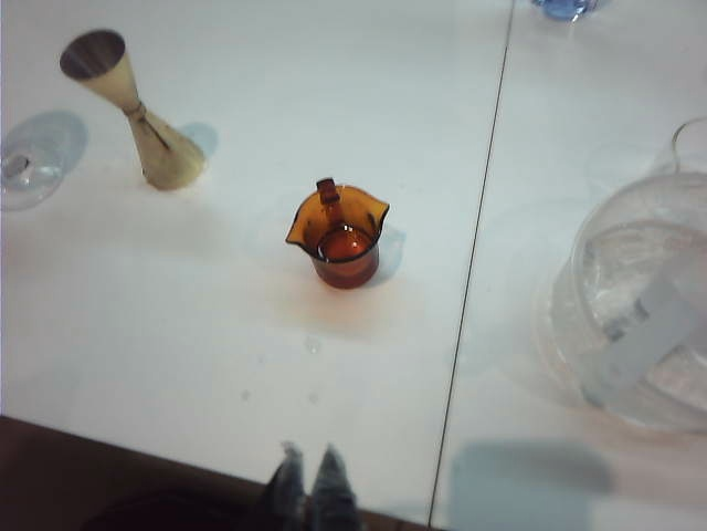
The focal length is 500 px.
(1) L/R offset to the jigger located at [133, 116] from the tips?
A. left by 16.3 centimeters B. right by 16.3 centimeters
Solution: A
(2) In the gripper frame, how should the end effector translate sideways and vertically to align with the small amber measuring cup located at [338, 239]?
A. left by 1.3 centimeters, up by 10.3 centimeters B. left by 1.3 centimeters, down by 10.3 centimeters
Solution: B
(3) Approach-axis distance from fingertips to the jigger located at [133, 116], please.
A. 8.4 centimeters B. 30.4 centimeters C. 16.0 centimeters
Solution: B
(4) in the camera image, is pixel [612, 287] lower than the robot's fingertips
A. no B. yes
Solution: A
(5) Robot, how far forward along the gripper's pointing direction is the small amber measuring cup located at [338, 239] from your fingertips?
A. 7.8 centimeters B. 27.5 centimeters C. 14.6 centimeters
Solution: B
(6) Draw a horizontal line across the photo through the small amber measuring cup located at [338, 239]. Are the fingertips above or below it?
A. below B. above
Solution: A
